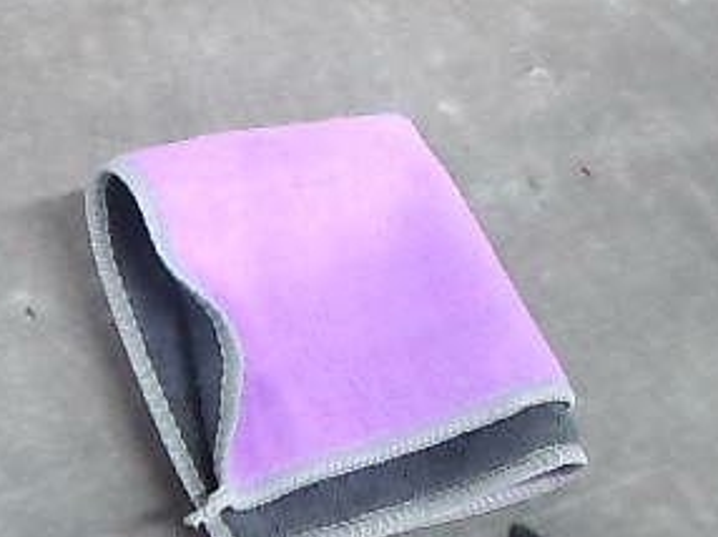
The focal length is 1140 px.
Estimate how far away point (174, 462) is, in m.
0.326
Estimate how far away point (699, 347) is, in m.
0.395
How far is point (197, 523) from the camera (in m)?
0.318
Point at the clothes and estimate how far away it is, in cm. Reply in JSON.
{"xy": [340, 334], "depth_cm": 34.9}
